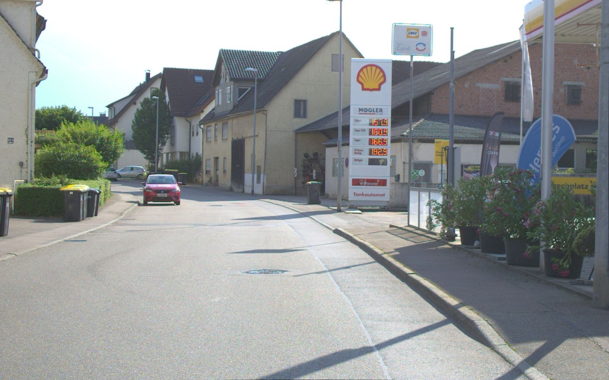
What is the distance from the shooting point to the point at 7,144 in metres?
38.5

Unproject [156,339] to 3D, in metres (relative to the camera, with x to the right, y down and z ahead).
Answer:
(-1.36, 1.42, 10.07)

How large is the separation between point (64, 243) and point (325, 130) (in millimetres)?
49758

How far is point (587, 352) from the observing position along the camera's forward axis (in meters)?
8.98

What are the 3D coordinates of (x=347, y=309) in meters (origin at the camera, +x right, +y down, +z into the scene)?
(0.51, 1.39, 12.27)

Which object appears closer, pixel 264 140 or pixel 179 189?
pixel 179 189

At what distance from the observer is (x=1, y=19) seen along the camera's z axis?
38.3 metres

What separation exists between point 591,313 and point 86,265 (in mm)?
9547

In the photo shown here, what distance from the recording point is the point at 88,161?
4951cm

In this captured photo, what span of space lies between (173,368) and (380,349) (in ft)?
6.48

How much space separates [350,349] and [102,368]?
7.29ft

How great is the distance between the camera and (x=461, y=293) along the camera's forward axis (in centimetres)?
1291

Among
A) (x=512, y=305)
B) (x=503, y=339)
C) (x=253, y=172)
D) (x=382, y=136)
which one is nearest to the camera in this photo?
(x=503, y=339)

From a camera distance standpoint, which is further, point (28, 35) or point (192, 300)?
point (28, 35)

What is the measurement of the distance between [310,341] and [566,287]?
4.41 meters

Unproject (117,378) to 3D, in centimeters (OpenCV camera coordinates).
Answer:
(-138, 143, 811)

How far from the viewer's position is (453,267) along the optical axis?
16313 millimetres

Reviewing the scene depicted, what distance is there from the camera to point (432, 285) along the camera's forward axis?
14.0 meters

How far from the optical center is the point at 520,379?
8.13m

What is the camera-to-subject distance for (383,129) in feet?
147

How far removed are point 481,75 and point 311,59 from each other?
54.5 feet

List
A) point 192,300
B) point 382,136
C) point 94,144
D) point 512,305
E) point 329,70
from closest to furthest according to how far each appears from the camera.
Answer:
1. point 512,305
2. point 192,300
3. point 382,136
4. point 94,144
5. point 329,70

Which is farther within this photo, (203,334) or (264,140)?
(264,140)
